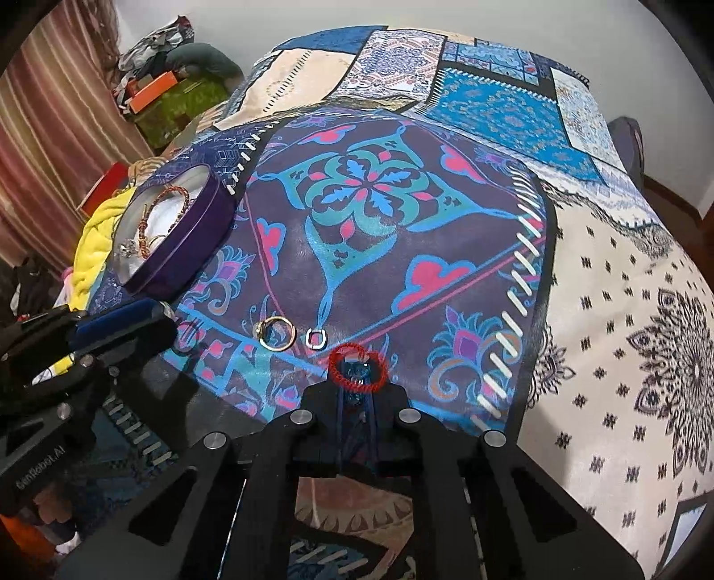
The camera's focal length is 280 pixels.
Tell me the distance from the camera to the spot at pixel (208, 337).
=> 5.5 in
dist the spot at pixel (205, 104) to the spot at pixel (375, 60)?
=> 51.4 in
From this vantage point, how far off is the spot at pixel (252, 154)?
=> 7.3 in
From the camera, how far is the spot at pixel (205, 104)?
=> 44.8 in
Which of the spot at pixel (558, 415) and the spot at pixel (151, 368) is at the greater distance from the camera?
=> The spot at pixel (151, 368)
How far does the spot at pixel (523, 174) lie from the point of view of this shot?
=> 5.9 in
